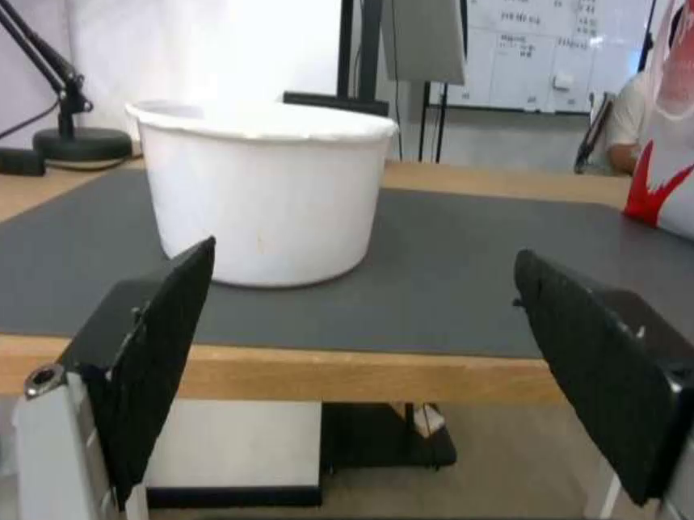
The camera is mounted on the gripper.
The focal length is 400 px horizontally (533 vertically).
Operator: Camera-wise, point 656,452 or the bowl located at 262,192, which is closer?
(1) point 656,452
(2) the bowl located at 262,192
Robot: 1
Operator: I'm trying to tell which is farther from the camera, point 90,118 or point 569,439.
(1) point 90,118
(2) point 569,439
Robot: 2
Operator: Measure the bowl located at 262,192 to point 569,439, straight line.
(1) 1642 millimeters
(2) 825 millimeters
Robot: 1
